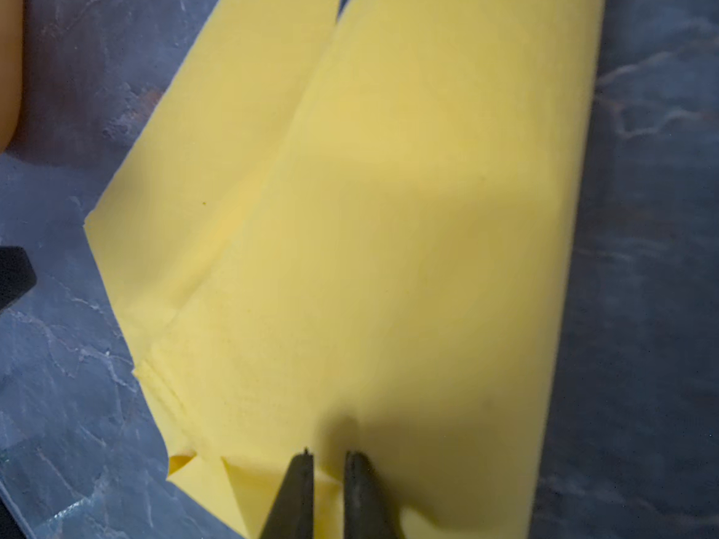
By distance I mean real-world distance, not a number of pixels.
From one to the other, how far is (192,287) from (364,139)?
0.074m

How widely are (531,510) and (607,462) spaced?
0.058 ft

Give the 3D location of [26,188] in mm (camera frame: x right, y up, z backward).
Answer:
(-162, 37, -187)

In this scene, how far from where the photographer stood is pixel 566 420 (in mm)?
83

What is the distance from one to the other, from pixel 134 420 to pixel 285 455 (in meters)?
0.091

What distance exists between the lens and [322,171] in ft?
0.305

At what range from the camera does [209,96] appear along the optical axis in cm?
11.4

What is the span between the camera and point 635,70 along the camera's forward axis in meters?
0.069

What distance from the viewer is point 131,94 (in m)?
0.135

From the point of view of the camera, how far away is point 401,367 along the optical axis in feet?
0.288

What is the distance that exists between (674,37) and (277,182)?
7.9 centimetres

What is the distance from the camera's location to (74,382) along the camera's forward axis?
0.614ft

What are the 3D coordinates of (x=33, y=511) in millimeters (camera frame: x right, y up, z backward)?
(-191, -132, -237)

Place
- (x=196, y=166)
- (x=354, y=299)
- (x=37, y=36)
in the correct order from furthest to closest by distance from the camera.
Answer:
(x=37, y=36), (x=196, y=166), (x=354, y=299)

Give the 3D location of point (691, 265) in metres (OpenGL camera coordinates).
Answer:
(0.052, 0.001, -0.070)

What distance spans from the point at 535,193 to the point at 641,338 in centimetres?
2.9

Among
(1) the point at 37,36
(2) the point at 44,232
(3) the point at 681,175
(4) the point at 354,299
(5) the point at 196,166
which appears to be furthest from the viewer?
(2) the point at 44,232

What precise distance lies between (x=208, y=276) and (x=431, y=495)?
78 millimetres

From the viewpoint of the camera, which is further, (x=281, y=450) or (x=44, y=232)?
(x=44, y=232)

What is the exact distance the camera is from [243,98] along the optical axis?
107 mm

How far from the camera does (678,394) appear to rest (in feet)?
0.242

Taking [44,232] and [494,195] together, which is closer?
[494,195]

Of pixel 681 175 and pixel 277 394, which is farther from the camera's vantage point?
pixel 277 394
